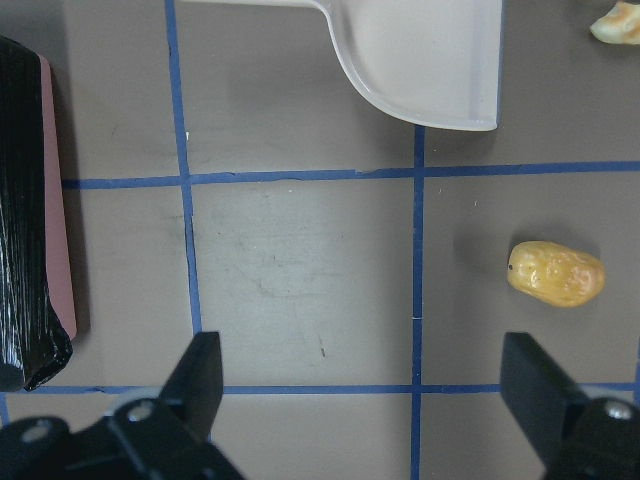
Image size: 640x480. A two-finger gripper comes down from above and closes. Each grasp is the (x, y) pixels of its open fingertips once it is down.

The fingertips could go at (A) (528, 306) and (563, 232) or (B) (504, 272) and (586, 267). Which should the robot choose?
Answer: A

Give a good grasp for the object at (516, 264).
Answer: [[540, 310], [571, 237]]

